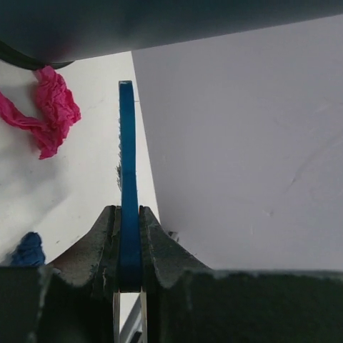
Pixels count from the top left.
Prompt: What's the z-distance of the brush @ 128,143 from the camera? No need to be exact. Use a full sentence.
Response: Relative to the camera, the brush @ 128,143 sits at a depth of 13 centimeters.

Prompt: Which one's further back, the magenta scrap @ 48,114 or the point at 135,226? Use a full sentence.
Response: Looking at the magenta scrap @ 48,114 and the point at 135,226, the one further back is the magenta scrap @ 48,114.

